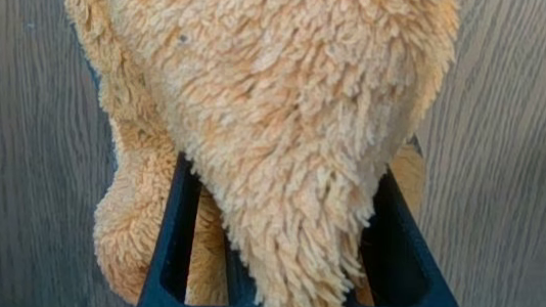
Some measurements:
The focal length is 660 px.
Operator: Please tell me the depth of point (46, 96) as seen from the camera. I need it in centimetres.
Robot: 41.4 cm
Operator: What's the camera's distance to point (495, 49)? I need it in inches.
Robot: 16.3 in
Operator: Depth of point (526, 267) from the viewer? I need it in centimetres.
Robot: 49.6 cm
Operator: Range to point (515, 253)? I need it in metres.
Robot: 0.490 m
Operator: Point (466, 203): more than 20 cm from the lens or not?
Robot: yes
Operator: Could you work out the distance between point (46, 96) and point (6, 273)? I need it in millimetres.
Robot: 152 mm
